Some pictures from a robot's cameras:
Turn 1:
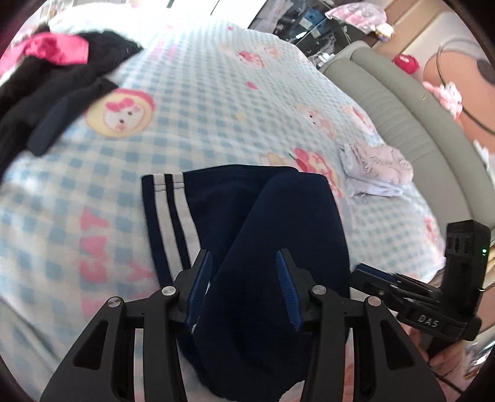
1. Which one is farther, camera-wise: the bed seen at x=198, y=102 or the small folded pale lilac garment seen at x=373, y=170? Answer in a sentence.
The more distant is the small folded pale lilac garment.
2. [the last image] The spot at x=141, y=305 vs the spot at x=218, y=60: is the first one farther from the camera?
nope
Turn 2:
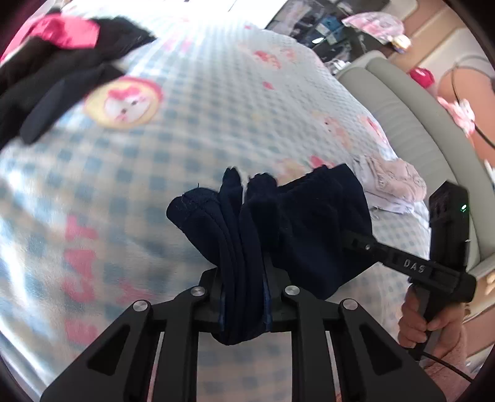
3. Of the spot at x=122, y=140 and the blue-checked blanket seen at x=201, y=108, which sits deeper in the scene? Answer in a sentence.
The blue-checked blanket seen at x=201, y=108 is the more distant one.
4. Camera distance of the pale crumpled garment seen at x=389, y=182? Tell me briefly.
Looks like 34.4 centimeters.
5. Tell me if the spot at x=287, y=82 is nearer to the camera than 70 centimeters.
yep
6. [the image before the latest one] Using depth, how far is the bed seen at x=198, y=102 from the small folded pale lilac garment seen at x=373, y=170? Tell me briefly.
Roughly 40.9 centimeters in a straight line.
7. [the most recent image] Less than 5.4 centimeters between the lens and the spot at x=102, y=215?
nope
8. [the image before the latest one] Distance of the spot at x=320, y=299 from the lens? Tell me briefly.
Estimated at 6.8 centimeters.
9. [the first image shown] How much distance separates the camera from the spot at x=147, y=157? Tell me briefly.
Close to 18.6 centimeters.
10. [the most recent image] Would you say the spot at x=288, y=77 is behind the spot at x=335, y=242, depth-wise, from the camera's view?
yep
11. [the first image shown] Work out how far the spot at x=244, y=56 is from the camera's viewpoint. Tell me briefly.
58.1 centimeters or so.
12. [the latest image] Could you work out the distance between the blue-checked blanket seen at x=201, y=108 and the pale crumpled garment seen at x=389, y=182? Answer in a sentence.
That's roughly 41.9 centimeters.
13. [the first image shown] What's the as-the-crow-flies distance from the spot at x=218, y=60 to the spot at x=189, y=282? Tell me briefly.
Straight line: 57.4 centimeters.
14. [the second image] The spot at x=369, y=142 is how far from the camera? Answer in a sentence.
It's about 53.9 centimeters away.
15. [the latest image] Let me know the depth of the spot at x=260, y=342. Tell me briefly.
12.8 centimeters.
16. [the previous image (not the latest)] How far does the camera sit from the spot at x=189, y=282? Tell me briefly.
Somewhere near 8.3 centimeters.
